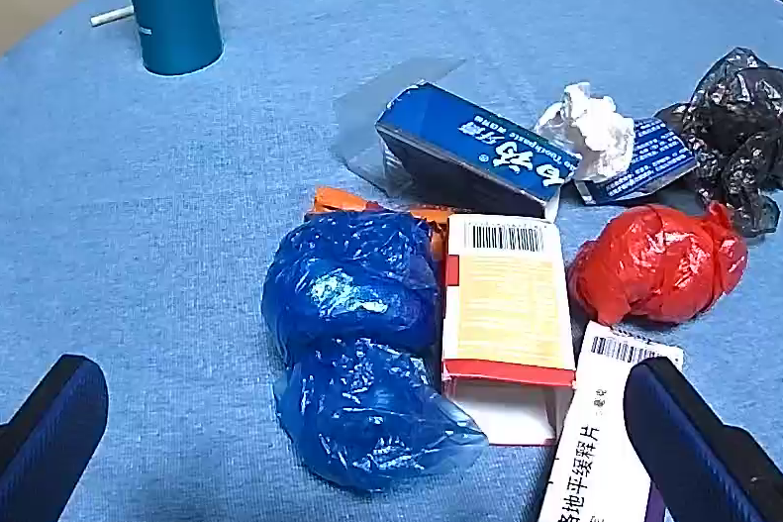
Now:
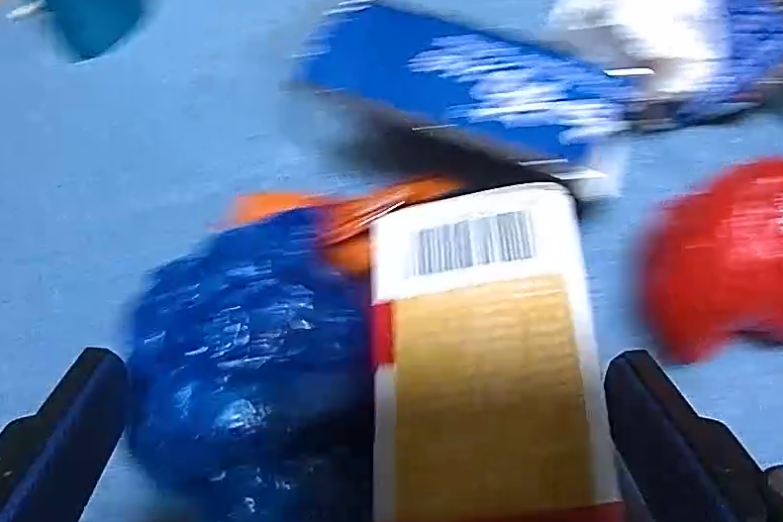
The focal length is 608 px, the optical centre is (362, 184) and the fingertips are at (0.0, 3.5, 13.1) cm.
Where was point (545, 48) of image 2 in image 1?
[532, 133]
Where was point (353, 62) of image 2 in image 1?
[418, 117]
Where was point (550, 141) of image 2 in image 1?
[538, 185]
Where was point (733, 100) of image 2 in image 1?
[635, 189]
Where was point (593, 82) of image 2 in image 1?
[559, 156]
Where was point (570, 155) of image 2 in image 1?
[542, 192]
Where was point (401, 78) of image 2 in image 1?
[452, 134]
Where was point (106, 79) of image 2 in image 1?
[188, 93]
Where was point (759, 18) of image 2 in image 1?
[666, 143]
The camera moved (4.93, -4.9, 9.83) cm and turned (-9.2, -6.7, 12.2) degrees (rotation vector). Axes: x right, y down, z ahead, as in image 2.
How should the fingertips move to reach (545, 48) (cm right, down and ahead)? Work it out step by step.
In image 1: (532, 133)
Lens distortion: small
Corrected for the turn = (532, 133) rotated by (9.2, 6.7, -12.2) degrees = (591, -17)
Disparity in y = -17 − 48 = -65 px
Pixels from centre = -17 − 184 = -201 px
Depth = (focal length × move down − pixels from centre × move ahead) ÷ disparity = (608 × (-4.9) − (-201) × 9.83) ÷ (-65) = (-2979.2 − (-1975.83)) ÷ (-65) = -1003.37 ÷ (-65) = 15.4 cm
Right of the camera ≈ 4.9 cm
Down from the camera ≈ -3.6 cm
From the fingertips = (right, down, depth) − fingertips = (4.9, -3.6, 15.4) − (0.0, 3.5, 13.1) = (4.9, -7.1, 2.3) cm
Is that point where the fingertips would close? no
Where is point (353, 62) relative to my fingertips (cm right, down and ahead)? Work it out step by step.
In image 1: (418, 117)
Lens distortion: small
Corrected for the turn = (418, 117) rotated by (9.2, 6.7, -12.2) degrees = (466, -5)
Disparity in x = 466 − 353 = 113 px
Pixels from centre = 466 − 362 = 104 px
Depth = (focal length × move right − pixels from centre × move ahead) ÷ disparity = (608 × 4.93 − 104 × 9.83) ÷ 113 = (2997.44 − 1022.32) ÷ 113 = 1975.12 ÷ 113 = 17.5 cm
Right of the camera = (x − centre x) × depth ÷ focal length = (353 − 362) × 17.5 ÷ 608 = -0.3 cm
Down from the camera = (y − centre y) × depth ÷ focal length = (62 − 184) × 17.5 ÷ 608 = -3.5 cm
From the fingertips = (right, down, depth) − fingertips = (-0.3, -3.5, 17.5) − (0.0, 3.5, 13.1) = (-0.3, -7.0, 4.4) cm
Is that point where the fingertips would close? no
